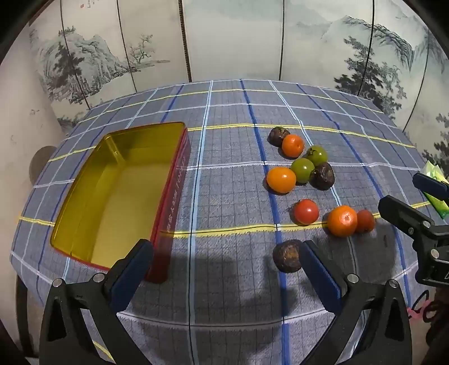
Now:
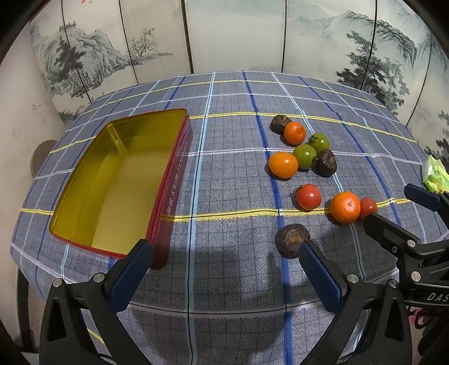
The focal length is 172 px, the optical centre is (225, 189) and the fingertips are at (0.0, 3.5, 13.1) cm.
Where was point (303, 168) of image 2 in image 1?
[301, 182]
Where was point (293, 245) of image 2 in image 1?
[290, 261]
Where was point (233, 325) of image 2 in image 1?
[233, 337]
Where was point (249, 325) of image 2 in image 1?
[248, 337]
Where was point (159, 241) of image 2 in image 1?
[160, 256]
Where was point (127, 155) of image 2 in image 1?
[125, 168]
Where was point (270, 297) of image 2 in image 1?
[268, 311]
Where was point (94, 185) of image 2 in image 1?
[93, 197]
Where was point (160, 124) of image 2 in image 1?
[158, 136]
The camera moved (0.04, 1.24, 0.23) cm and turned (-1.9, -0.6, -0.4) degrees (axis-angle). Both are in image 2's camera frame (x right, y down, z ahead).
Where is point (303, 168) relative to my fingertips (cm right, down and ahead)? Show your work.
Same point in image 1: (301, 182)
Lens distortion: small
With the camera's turn undone = (301, 182) rotated by (1.9, 0.6, 0.4) degrees = (303, 177)
Disparity in y = 177 - 168 = 9 px, too small to triangulate
Estimated depth ~ 22.0 cm
Right of the camera ~ 10.9 cm
Down from the camera ~ -3.0 cm
From the fingertips = (right, down, depth) - fingertips = (10.9, -3.0, 22.0) - (0.0, 3.5, 13.1) = (10.9, -6.5, 8.9) cm
Would the fingertips close on that exact spot? no
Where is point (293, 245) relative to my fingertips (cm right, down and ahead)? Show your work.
Same point in image 1: (290, 261)
Lens distortion: too large to triangulate
Estimated depth ~ 15.4 cm
Right of the camera ~ 6.7 cm
Down from the camera ~ 5.5 cm
From the fingertips = (right, down, depth) - fingertips = (6.7, 5.5, 15.4) - (0.0, 3.5, 13.1) = (6.7, 2.0, 2.3) cm
Would the fingertips close on that exact spot? no
